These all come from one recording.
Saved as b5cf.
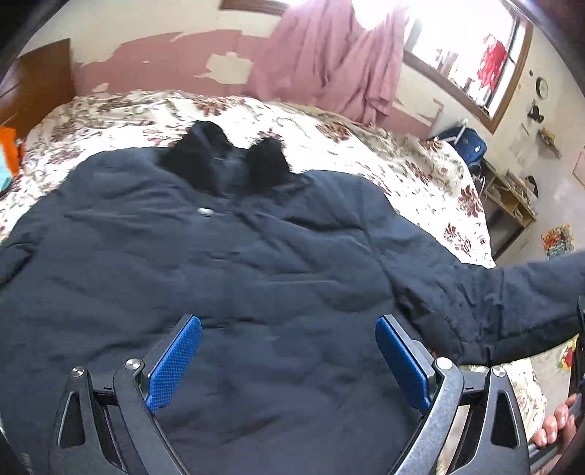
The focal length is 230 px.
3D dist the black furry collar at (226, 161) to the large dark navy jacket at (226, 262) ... 20 cm
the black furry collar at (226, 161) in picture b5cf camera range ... 35 cm
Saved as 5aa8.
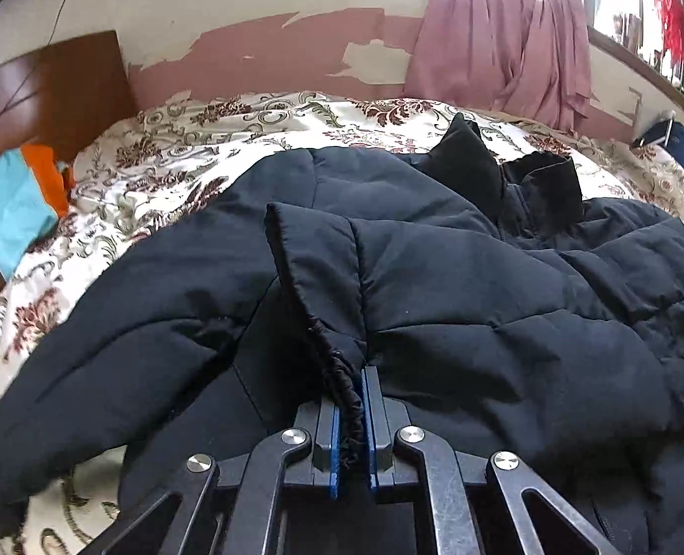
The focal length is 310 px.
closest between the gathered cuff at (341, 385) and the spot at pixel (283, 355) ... the gathered cuff at (341, 385)
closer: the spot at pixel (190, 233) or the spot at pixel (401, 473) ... the spot at pixel (401, 473)
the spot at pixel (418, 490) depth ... 6 cm
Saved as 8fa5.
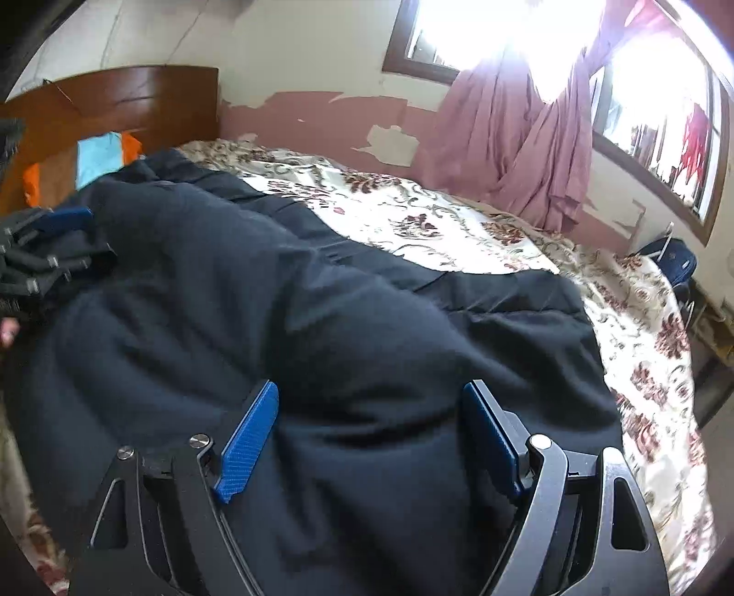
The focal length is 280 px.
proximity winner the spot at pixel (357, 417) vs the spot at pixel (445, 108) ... the spot at pixel (357, 417)
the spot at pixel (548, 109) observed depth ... 68 cm
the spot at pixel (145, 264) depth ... 12 cm
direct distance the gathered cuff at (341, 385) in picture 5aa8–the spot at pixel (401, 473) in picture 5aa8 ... 4 cm
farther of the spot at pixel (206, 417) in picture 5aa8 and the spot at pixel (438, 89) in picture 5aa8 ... the spot at pixel (438, 89) in picture 5aa8
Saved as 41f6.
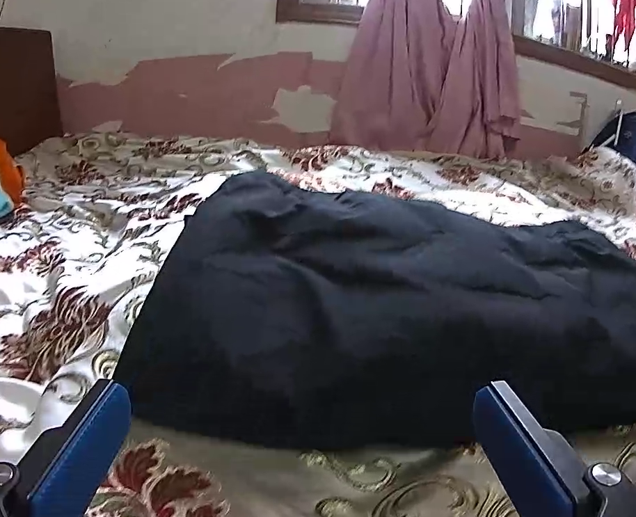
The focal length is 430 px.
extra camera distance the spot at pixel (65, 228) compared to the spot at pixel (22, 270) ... 17 cm
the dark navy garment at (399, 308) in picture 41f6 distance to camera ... 30 cm
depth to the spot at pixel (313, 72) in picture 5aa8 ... 87 cm
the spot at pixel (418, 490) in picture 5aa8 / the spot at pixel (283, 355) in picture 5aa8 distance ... 7 cm
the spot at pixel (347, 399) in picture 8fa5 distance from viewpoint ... 11 cm
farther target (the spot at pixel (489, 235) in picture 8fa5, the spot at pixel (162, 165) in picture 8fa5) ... the spot at pixel (489, 235) in picture 8fa5
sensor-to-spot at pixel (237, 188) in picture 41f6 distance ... 43 cm
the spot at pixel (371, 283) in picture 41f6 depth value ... 33 cm
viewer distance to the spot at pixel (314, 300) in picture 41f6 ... 32 cm
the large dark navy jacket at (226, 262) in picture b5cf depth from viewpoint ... 26 cm
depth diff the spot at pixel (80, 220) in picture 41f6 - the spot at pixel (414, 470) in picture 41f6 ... 50 cm
